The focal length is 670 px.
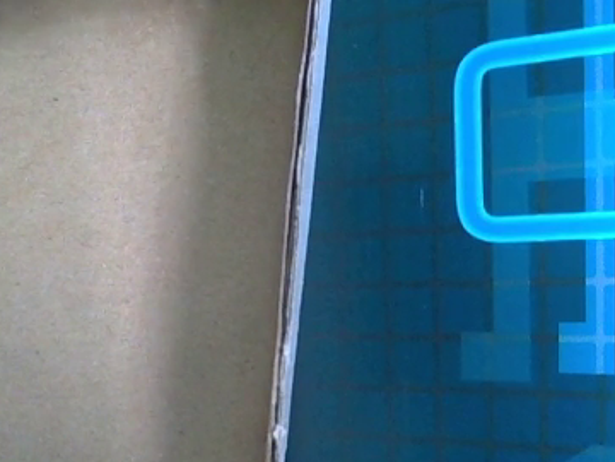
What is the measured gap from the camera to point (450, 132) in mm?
474

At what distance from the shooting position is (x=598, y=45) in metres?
0.45

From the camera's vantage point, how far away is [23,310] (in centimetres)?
15.7

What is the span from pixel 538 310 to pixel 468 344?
51mm

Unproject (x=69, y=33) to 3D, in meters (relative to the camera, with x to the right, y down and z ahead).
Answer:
(-0.060, -0.049, 0.169)

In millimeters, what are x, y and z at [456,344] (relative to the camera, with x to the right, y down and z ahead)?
(104, 80, 469)

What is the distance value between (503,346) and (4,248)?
0.37 meters

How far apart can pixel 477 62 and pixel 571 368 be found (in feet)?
0.70

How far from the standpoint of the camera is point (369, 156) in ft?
1.61

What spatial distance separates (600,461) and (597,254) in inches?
5.34

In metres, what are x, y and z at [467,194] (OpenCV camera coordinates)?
(0.108, -0.024, 0.470)

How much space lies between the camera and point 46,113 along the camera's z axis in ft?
0.55

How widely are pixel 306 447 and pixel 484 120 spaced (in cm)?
26.9

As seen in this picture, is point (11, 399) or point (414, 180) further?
point (414, 180)

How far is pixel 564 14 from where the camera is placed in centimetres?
45.3

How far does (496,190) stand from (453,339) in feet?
0.34

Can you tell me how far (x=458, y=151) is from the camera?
1.548 feet

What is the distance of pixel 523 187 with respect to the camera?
0.46 m

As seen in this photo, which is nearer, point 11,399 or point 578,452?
point 11,399

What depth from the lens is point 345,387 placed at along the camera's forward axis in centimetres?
49.4
